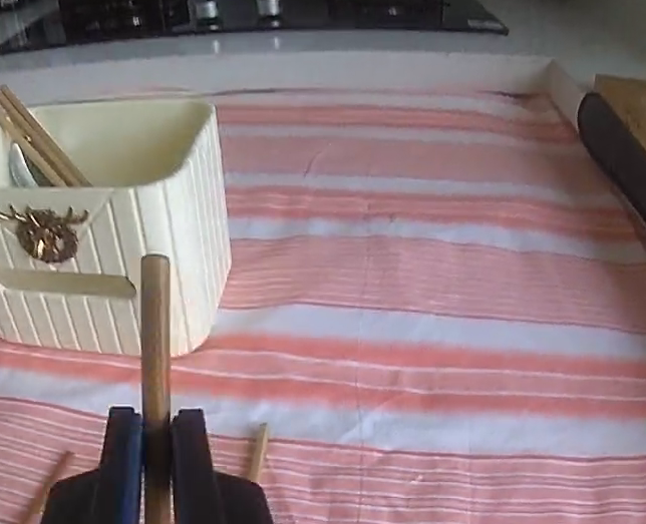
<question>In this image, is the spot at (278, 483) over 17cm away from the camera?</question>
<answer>yes</answer>
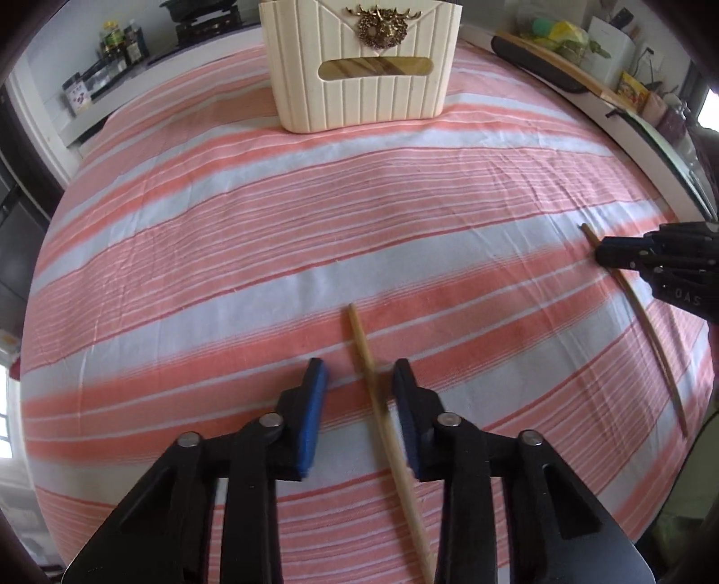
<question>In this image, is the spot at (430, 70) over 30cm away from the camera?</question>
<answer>no</answer>
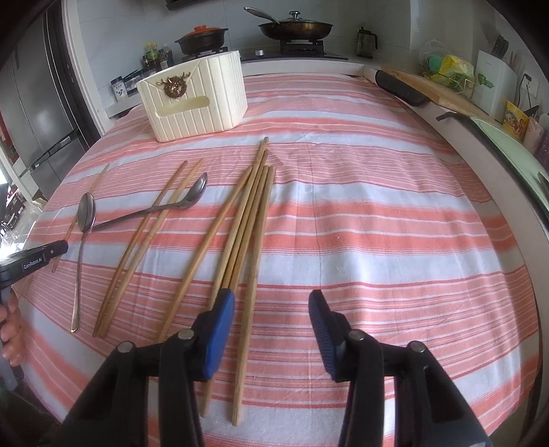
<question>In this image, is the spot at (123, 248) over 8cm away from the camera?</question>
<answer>yes</answer>
